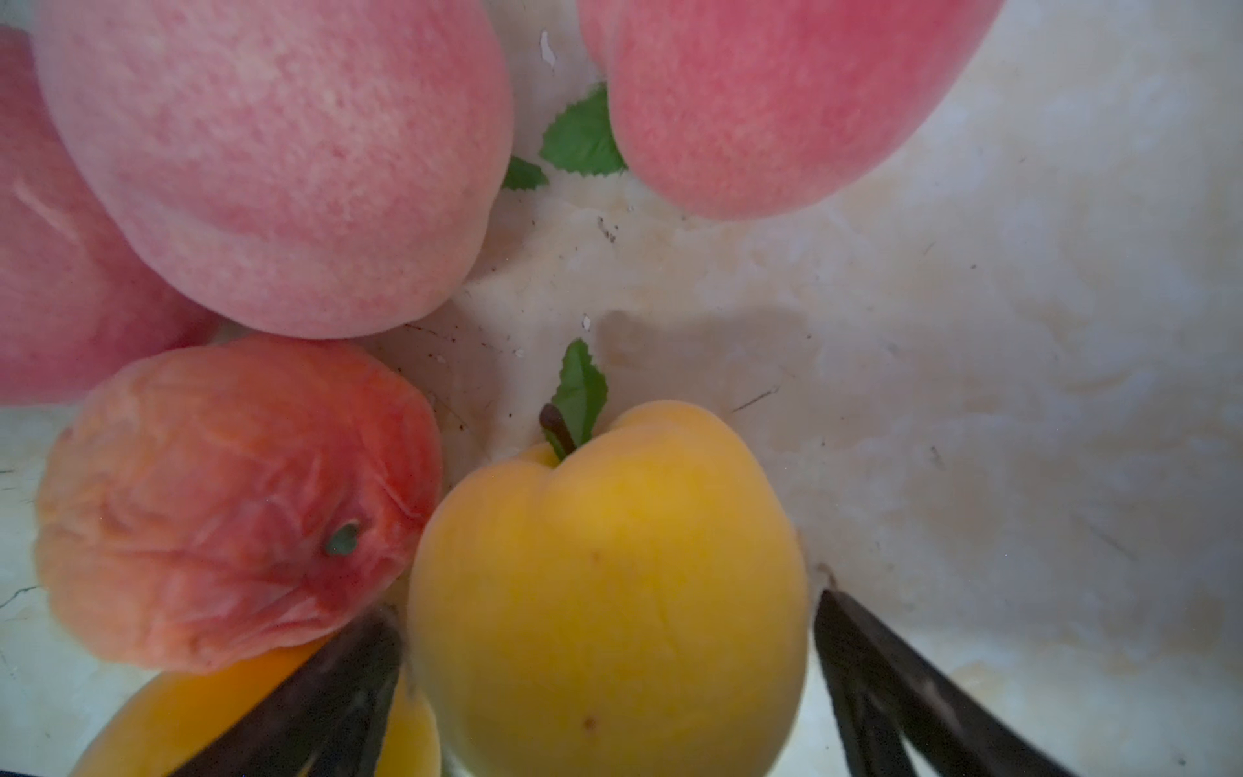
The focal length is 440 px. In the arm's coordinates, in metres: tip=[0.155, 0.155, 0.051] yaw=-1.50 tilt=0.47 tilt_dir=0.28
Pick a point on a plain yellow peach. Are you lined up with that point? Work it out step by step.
Plain yellow peach: pixel (604, 592)
Spot straight below the gripper: (610, 623)
Offset right in the image ≈ 0.001 m
Offset up in the image ≈ 0.018 m
Image right, in the arm's axes = (cos(yaw), sin(yaw)) = (cos(-1.50), sin(-1.50)) = (0.071, -0.997)
Image up, in the arm's axes = (-sin(yaw), cos(yaw)) = (0.997, 0.071)
Move = offset right × image right + offset up × image up = 0.001 × (0.071, -0.997) + 0.018 × (0.997, 0.071) = (0.018, 0.000) m
Goal = tip + move = (0.155, 0.155) + (0.018, 0.000) = (0.173, 0.155) m
Distance to move = √(0.018² + 0.000²) = 0.018 m
Lined up (within 0.02 m)? 0.018 < 0.02, so yes
